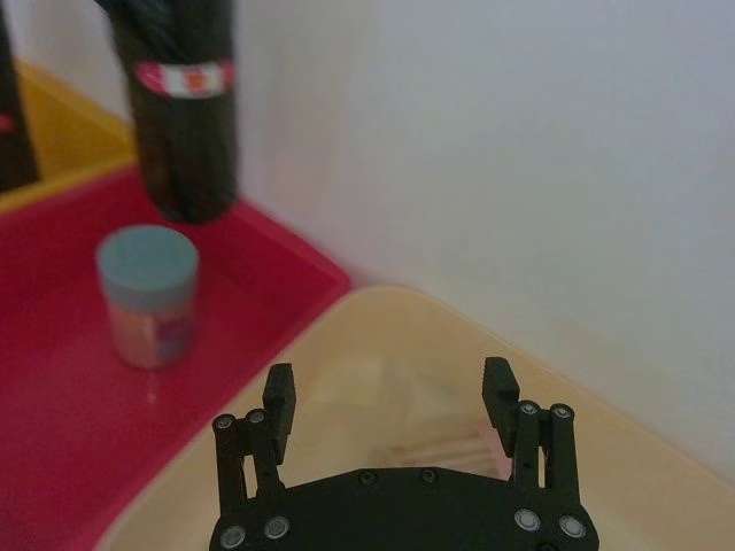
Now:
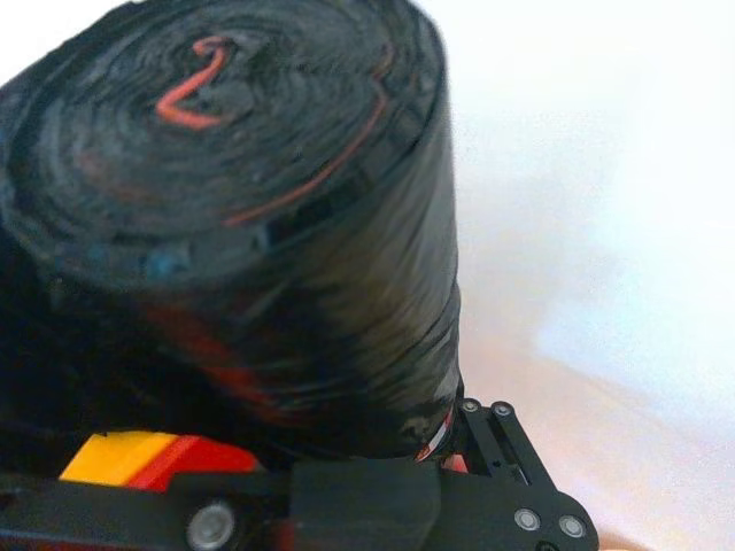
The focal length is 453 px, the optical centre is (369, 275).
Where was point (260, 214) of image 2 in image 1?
out of view
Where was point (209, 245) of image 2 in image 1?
out of view
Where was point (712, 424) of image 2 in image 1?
[467, 150]
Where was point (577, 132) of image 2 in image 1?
out of view
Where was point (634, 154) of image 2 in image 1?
out of view
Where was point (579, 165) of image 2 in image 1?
out of view
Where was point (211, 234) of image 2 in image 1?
out of view
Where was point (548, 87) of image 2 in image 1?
out of view
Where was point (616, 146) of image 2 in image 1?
out of view
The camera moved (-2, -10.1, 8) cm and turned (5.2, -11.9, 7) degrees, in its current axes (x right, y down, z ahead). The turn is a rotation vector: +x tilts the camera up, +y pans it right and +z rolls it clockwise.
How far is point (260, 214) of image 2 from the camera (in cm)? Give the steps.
In image 1: out of view, so can't triangulate
Depth by eye ≈ 6.6 cm
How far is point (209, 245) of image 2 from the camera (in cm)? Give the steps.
In image 1: out of view, so can't triangulate
Depth by eye ≈ 6.7 cm
